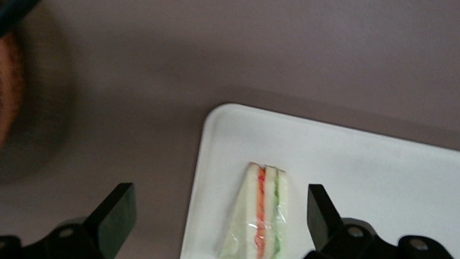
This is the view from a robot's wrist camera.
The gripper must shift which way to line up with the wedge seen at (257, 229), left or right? right
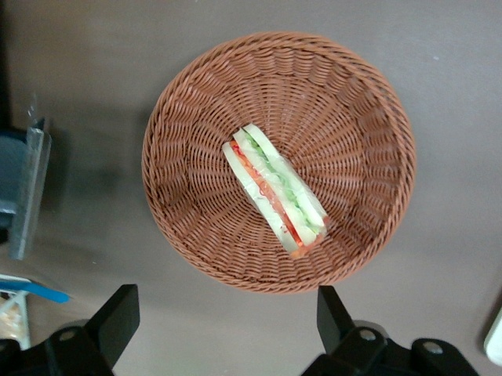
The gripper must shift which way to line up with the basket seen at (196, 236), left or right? left
